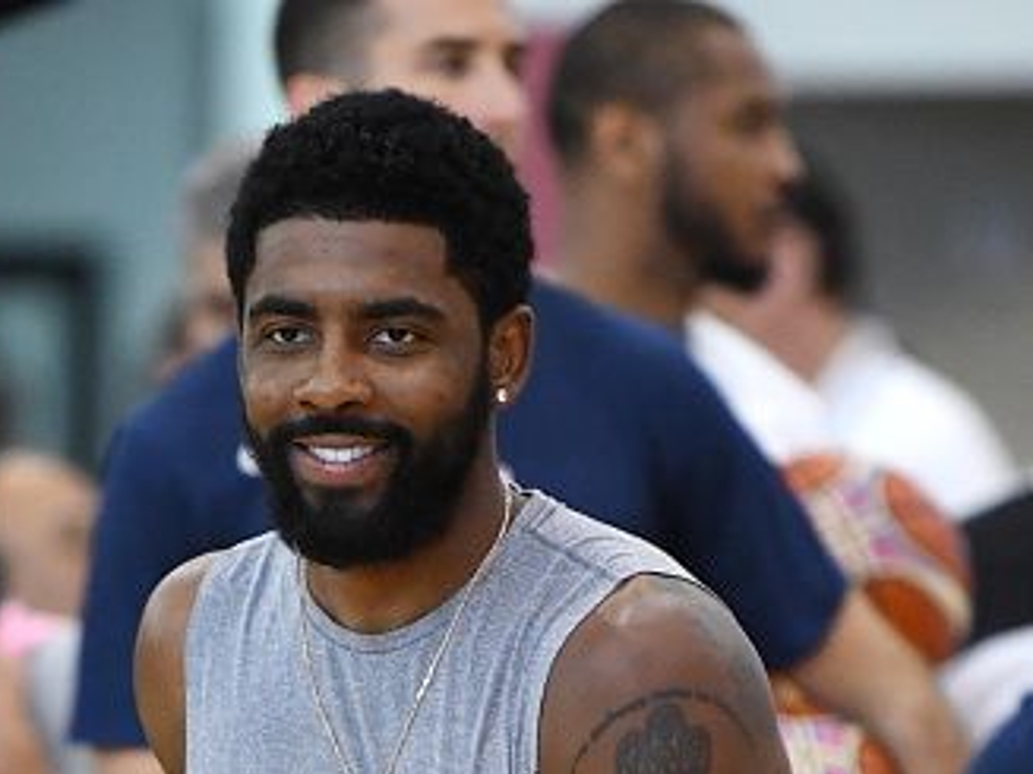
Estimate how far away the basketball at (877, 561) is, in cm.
1111.7
